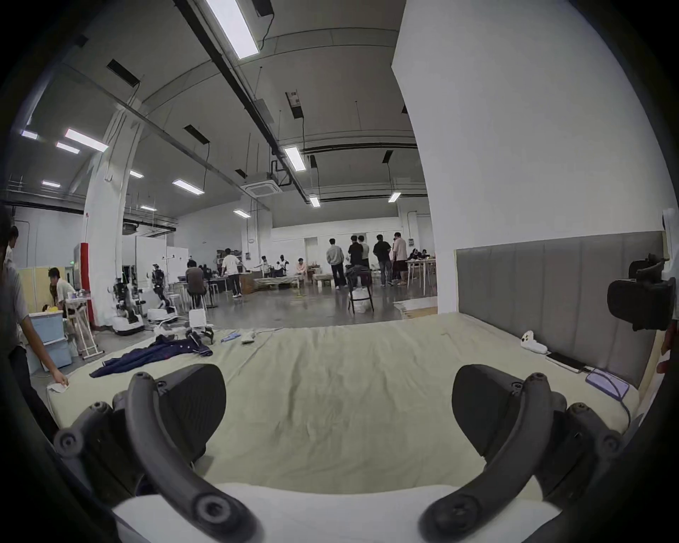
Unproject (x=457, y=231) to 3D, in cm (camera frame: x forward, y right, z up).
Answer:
(114.9, 76.8, 26.5)

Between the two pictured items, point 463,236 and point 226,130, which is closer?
point 463,236

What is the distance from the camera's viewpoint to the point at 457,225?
113.7cm

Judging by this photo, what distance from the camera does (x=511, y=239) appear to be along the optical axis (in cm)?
65.1

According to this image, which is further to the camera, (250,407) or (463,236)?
(463,236)

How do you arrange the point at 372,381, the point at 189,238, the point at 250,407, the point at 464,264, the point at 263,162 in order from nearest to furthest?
1. the point at 250,407
2. the point at 372,381
3. the point at 464,264
4. the point at 263,162
5. the point at 189,238

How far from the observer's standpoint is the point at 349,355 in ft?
2.364

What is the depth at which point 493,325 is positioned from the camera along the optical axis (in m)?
0.752

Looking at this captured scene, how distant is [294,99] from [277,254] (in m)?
5.527

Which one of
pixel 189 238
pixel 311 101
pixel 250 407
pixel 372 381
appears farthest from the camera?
pixel 189 238

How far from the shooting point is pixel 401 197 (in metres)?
7.742

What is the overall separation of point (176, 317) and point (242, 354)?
3.594m

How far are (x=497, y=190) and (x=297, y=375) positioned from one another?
1130mm

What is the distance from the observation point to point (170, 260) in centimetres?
406.1

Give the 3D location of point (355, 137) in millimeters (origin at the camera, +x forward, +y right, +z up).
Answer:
(5464, 501, 4290)

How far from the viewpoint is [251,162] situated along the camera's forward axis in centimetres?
630.3

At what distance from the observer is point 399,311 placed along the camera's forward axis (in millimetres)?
3146

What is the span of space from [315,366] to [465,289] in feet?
2.966

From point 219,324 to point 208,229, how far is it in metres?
6.616

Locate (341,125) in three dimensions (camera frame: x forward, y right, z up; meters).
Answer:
(5.130, 0.050, 4.524)

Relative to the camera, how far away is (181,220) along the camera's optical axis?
25.124ft

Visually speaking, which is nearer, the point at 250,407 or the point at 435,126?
the point at 250,407

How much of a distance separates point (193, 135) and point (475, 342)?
25.262ft
